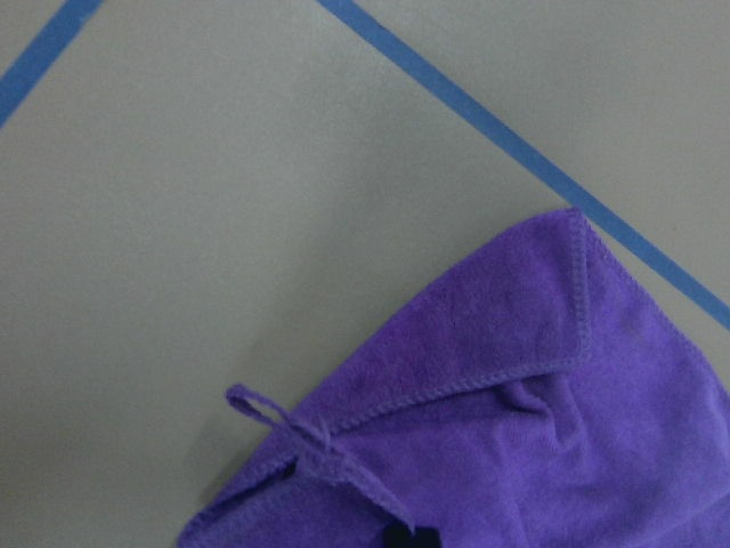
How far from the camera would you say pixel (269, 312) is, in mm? 207
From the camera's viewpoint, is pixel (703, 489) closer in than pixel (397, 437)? no
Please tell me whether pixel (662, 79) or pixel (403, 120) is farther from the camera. pixel (662, 79)
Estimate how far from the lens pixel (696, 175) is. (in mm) 264
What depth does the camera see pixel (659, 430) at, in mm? 243
